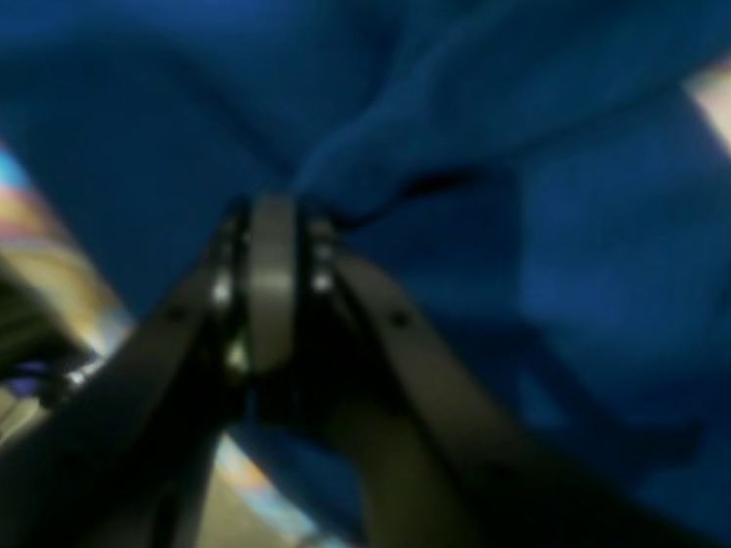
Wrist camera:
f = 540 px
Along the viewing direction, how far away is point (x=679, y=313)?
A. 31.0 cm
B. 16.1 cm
B

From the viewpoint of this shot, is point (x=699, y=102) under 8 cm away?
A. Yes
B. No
B

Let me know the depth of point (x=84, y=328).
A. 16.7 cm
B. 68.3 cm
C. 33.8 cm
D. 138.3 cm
A

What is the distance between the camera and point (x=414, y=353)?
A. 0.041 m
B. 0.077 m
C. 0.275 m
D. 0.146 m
B

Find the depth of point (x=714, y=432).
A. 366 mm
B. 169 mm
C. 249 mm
B

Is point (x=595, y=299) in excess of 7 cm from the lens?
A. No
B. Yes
B

